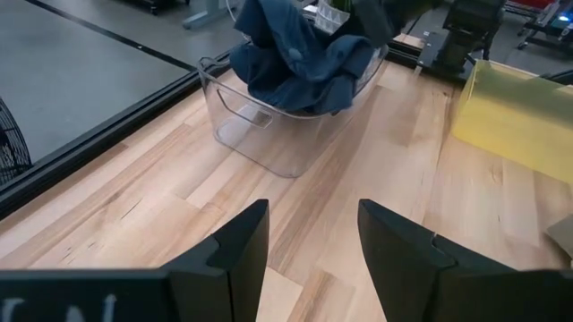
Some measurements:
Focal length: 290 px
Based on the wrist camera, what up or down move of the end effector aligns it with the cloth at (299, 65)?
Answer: 4.8 cm up.
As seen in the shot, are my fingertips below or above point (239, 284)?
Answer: Above.
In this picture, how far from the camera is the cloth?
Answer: 32.4 cm.
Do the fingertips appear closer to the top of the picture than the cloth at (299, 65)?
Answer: No.
